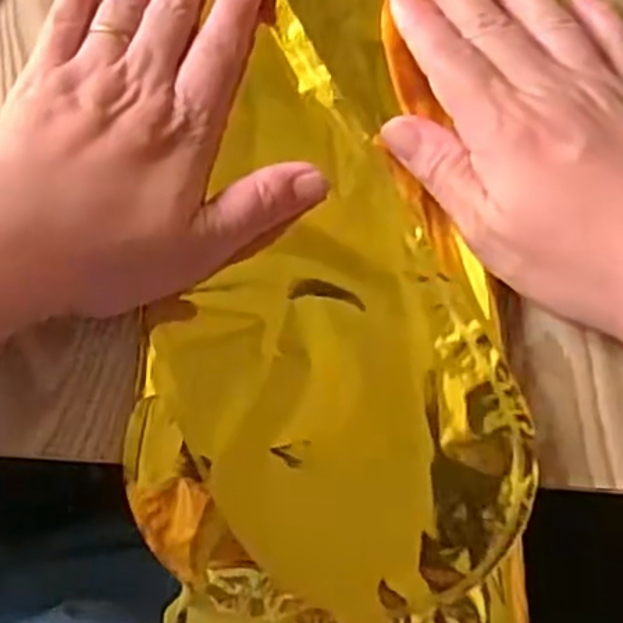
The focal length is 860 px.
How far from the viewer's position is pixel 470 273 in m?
0.32

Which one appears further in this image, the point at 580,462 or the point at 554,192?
the point at 580,462

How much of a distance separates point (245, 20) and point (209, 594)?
203 mm

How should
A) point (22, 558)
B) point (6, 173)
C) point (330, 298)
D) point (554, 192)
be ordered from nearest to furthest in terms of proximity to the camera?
point (6, 173), point (554, 192), point (330, 298), point (22, 558)

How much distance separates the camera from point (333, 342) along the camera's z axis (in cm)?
31.5

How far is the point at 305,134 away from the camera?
1.057 ft

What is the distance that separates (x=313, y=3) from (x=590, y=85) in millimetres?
106

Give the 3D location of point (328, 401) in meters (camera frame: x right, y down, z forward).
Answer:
(0.005, 0.030, 0.312)

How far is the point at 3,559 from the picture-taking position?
1.400 ft

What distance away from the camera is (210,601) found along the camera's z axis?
30.1 cm

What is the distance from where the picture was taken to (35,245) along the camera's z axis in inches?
9.95

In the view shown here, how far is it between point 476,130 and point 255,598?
175mm

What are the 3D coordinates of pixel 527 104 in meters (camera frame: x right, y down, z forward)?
(0.072, -0.070, 0.295)

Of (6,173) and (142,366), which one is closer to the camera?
(6,173)

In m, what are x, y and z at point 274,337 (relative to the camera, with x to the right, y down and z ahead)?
(-0.014, 0.009, 0.311)

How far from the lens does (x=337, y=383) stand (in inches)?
12.31

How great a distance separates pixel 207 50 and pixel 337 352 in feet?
0.39

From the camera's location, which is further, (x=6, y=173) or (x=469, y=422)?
(x=469, y=422)

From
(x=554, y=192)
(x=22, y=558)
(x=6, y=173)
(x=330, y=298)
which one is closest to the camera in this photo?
(x=6, y=173)

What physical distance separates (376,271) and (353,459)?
66mm

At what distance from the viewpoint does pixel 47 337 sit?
29.7 cm

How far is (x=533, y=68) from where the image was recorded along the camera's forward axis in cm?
30.6

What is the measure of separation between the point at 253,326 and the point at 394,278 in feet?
0.18
